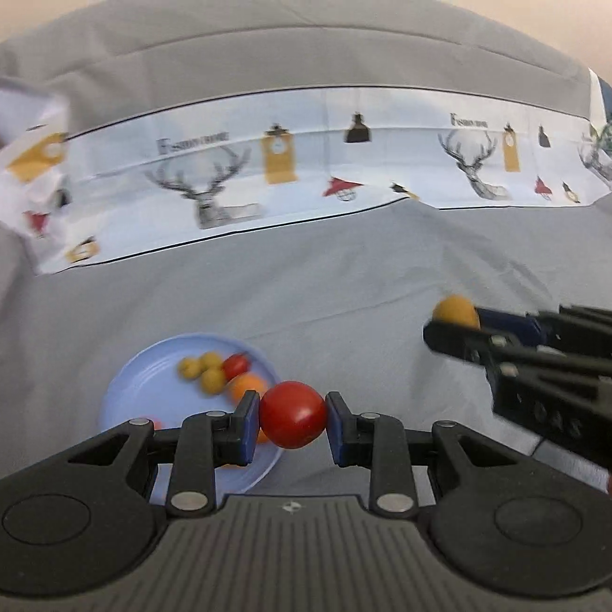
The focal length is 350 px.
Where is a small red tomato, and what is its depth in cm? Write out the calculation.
Pixel: (293, 413)
Endpoints: (272, 387), (312, 440)
Size in pixels = √((312 − 272)² + (440 − 387)²) = 66 px
Real size ≈ 2.6 cm
Depth = focal length × real size ÷ size in pixels = 350 × 2.6 ÷ 66 = 13.8 cm
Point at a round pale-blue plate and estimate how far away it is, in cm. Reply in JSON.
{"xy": [148, 387], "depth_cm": 35.6}
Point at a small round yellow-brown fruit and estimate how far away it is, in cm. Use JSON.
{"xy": [211, 379], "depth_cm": 35.5}
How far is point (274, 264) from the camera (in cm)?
50.5
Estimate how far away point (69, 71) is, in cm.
39.1
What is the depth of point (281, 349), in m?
0.41
